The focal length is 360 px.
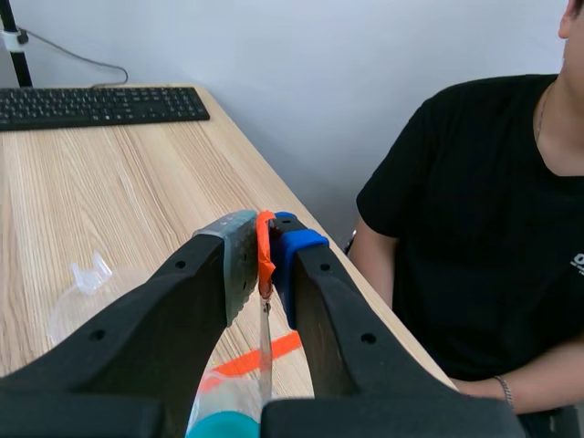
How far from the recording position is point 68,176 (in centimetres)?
53.3

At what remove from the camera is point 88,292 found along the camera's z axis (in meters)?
0.33

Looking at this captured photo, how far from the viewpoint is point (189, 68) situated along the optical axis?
82.3 centimetres

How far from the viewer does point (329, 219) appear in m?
1.06

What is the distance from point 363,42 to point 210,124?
1.186ft

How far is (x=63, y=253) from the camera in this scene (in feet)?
1.44

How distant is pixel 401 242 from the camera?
0.65 meters

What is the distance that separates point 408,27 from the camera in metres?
0.71

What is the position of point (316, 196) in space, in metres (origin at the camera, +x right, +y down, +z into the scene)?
(0.053, -0.058, 1.014)

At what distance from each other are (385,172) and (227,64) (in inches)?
17.78

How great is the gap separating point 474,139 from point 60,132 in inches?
26.05

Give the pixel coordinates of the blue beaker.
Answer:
(224, 422)

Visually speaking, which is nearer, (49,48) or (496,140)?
(496,140)

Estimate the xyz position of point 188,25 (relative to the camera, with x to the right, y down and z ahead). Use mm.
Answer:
(-235, -414, 761)

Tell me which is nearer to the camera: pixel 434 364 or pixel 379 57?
pixel 434 364

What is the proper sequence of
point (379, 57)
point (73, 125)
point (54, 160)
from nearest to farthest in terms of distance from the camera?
point (54, 160) → point (73, 125) → point (379, 57)

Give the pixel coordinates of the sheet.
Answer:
[265,350]

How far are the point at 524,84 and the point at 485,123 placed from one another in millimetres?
69

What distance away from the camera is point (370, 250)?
66.6 cm
